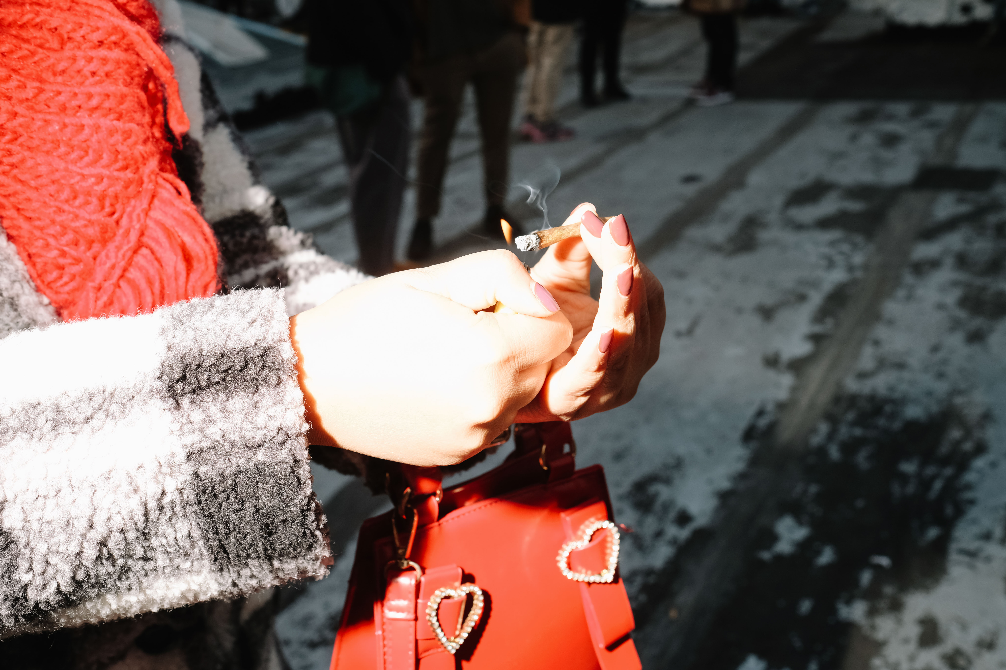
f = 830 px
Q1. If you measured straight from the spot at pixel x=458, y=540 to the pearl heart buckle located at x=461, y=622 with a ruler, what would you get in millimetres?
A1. 38

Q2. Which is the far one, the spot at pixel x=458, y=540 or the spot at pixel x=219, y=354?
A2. spot at pixel x=458, y=540

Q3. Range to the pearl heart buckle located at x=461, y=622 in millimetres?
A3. 393

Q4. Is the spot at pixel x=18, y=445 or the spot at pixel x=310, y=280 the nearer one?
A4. spot at pixel x=18, y=445

